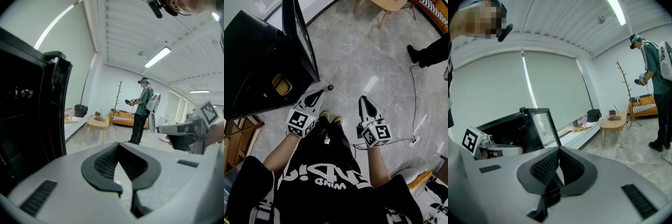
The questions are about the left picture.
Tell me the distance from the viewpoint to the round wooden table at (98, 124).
Around 1.40 metres.

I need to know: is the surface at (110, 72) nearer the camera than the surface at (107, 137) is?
No.

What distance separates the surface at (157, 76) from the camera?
Around 2.81 metres.

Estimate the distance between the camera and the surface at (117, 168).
Around 0.85 metres.

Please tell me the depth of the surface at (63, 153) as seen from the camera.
Around 0.20 metres.

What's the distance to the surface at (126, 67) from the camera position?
Around 2.76 metres.

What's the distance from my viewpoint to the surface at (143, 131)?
Around 2.65 metres.

